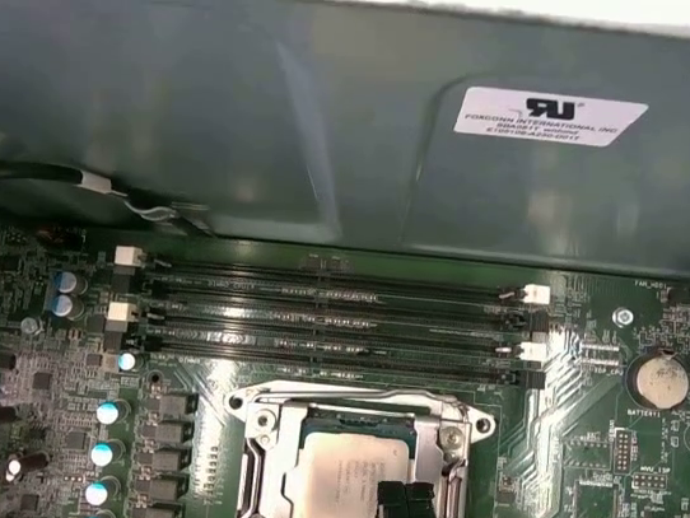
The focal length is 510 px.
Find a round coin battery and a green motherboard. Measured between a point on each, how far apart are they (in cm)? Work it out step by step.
Round coin battery: pixel (658, 379), depth ≈ 18.9 cm
Green motherboard: pixel (579, 489), depth ≈ 19.1 cm
Offset across the image ≈ 5.1 cm
Depth offset = 19.1 − 18.9 = 0.2 cm
Distance = √(offset across the image² + depth offset²) = √(5.1² + 0.2²) = 5.1 cm
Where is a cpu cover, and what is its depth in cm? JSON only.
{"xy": [357, 413], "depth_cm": 18.8}
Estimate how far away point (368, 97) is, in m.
0.088
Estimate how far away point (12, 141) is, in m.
0.128
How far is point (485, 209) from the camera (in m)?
0.144
